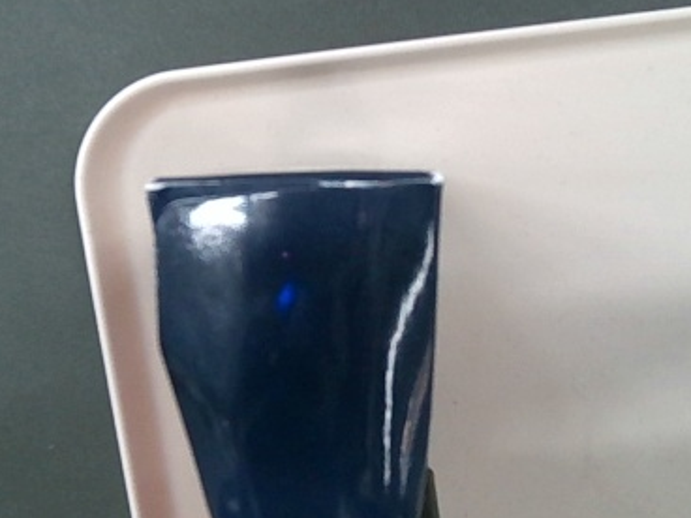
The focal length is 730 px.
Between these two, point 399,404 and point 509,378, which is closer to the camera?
point 399,404

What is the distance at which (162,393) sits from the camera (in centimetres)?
23.6

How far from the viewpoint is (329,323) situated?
0.097 meters

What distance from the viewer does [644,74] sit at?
0.225 metres

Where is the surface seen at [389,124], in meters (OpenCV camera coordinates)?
(0.014, -0.042, 0.228)

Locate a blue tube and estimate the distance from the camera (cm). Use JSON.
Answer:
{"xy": [305, 385], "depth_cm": 9.8}

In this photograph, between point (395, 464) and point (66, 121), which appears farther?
point (66, 121)

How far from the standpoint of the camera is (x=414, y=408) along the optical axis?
0.338 feet

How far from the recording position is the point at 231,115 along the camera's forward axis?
0.228 metres

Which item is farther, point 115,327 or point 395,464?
point 115,327

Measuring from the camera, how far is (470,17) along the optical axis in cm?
22.5

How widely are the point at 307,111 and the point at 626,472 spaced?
158 mm

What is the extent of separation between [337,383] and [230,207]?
28mm

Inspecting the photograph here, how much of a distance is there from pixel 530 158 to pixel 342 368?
0.150 metres

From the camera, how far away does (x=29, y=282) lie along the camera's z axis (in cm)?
23.5

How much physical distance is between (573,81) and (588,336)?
3.24 inches

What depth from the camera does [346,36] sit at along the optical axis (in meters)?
0.226

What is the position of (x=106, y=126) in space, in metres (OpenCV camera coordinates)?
(-0.072, -0.040, 0.224)
